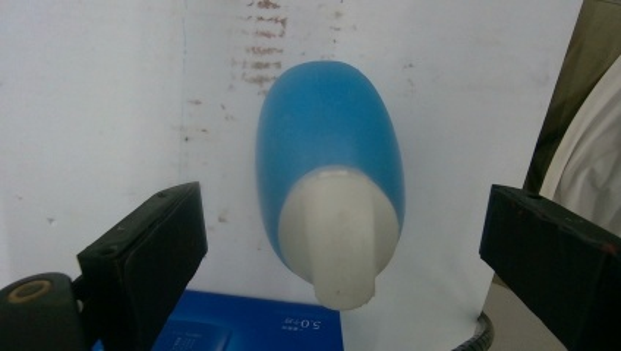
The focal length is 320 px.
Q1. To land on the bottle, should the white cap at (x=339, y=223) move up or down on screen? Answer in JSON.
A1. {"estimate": "up"}

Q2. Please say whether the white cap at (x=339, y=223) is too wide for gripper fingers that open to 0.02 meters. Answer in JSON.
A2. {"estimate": true}

